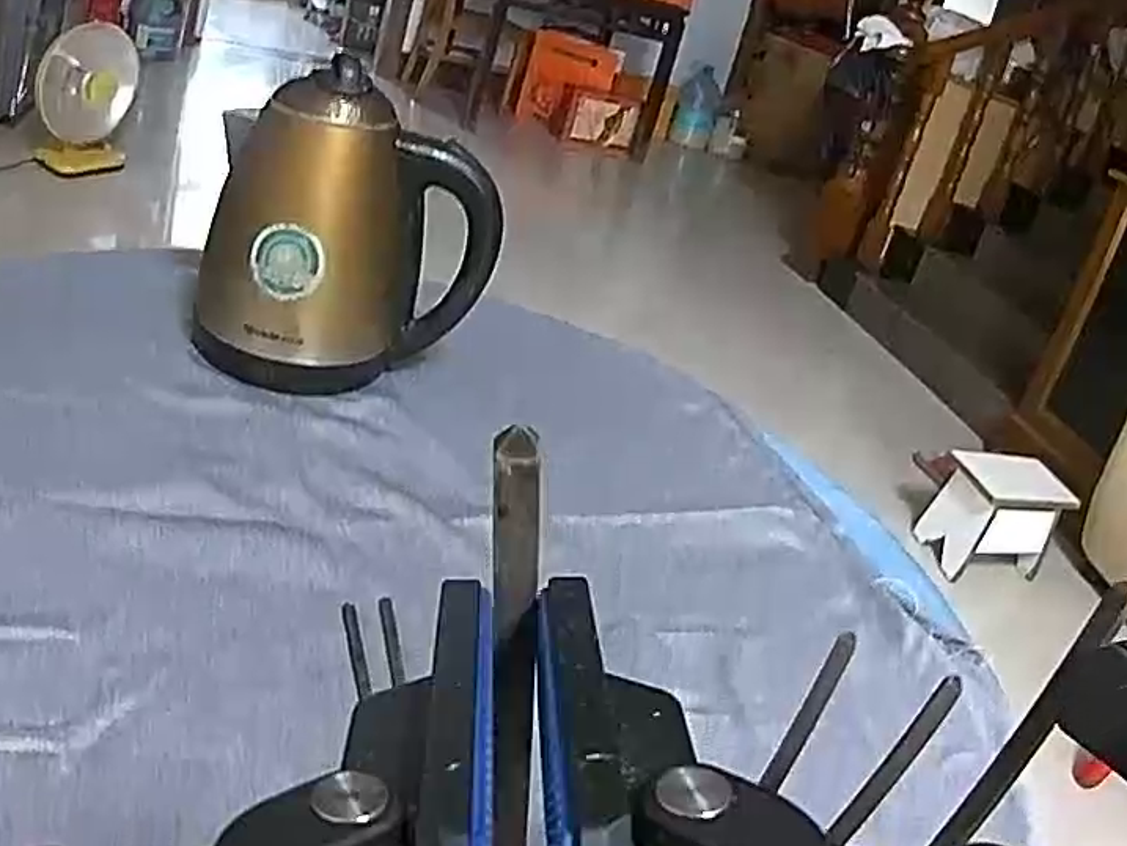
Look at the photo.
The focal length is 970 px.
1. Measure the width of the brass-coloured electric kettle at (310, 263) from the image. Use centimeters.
20.2
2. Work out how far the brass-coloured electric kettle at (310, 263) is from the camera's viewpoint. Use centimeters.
64.9
